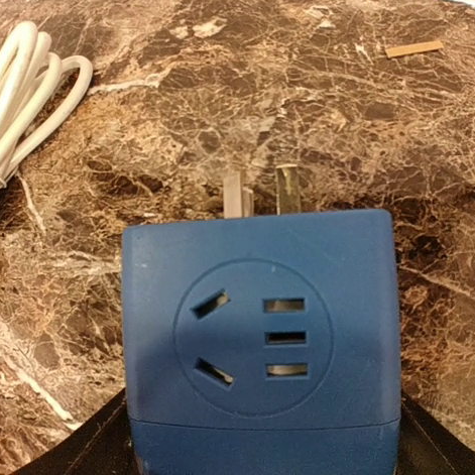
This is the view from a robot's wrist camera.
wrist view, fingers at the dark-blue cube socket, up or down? Up, in the image.
